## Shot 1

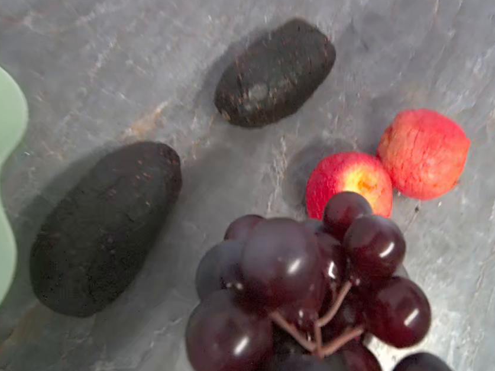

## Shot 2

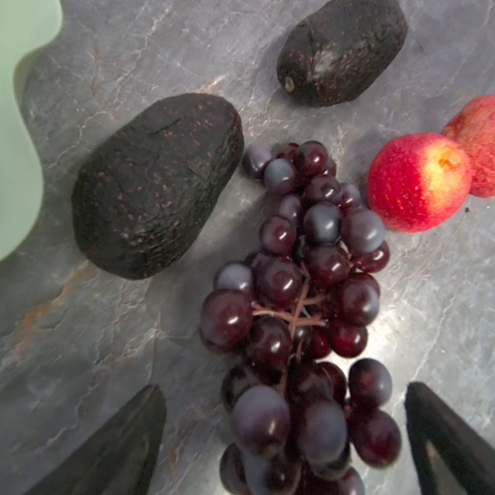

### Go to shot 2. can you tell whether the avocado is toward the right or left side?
left

